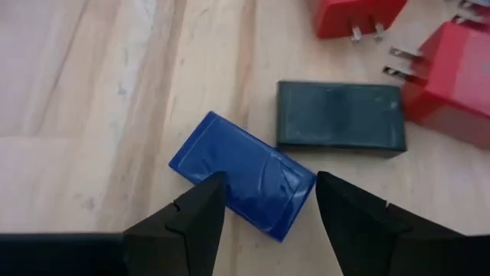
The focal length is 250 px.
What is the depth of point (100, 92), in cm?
12.3
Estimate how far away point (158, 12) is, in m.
0.136
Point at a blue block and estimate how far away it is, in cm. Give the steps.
Position in the image: (269, 182)
Opposite edges: (188, 138), (299, 209)
Apparent size = √((299 − 188)² + (209 − 138)²) = 132 px
Physical size ≈ 5.2 cm
Depth = focal length × physical size ÷ apparent size = 250 × 5.2 ÷ 132 = 9.8 cm
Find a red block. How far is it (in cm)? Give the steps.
Position in the image: (339, 14)
Opposite edges: (313, 19), (394, 19)
Apparent size = 394 − 313 = 81 px
Physical size ≈ 4.2 cm
Depth = focal length × physical size ÷ apparent size = 250 × 4.2 ÷ 81 = 13.0 cm
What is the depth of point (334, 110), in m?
0.105
